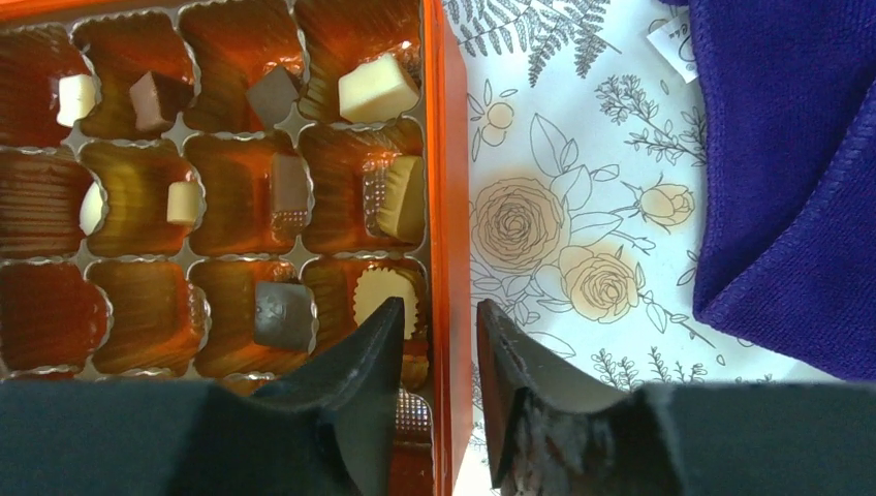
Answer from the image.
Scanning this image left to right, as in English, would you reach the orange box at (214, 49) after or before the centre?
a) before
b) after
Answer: a)
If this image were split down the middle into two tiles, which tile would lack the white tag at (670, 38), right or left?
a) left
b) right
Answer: a)
